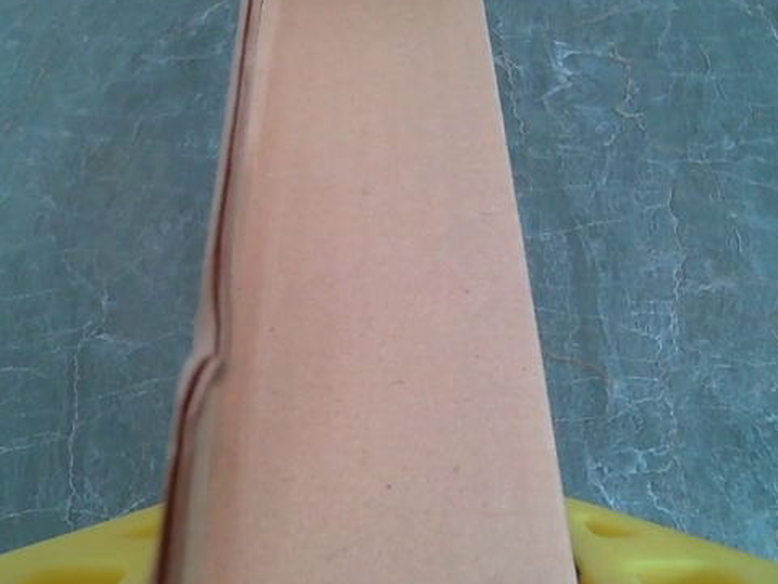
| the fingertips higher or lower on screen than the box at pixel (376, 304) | Lower |
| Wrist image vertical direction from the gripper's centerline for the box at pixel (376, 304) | Up |
